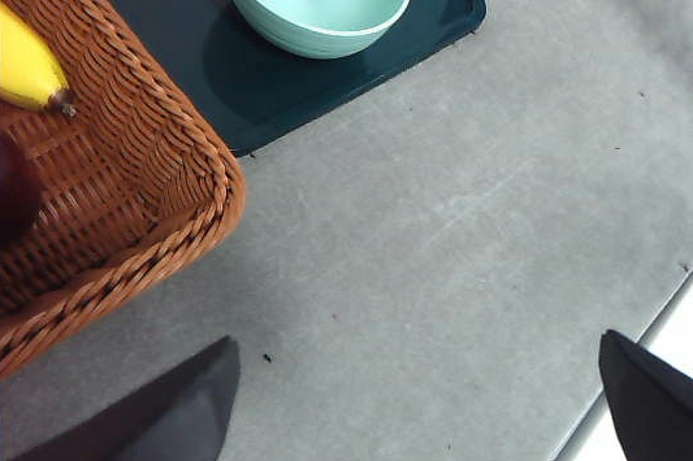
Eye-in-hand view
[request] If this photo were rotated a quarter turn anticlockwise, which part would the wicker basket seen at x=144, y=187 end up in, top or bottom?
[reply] bottom
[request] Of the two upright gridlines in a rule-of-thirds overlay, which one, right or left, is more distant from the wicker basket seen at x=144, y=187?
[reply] right
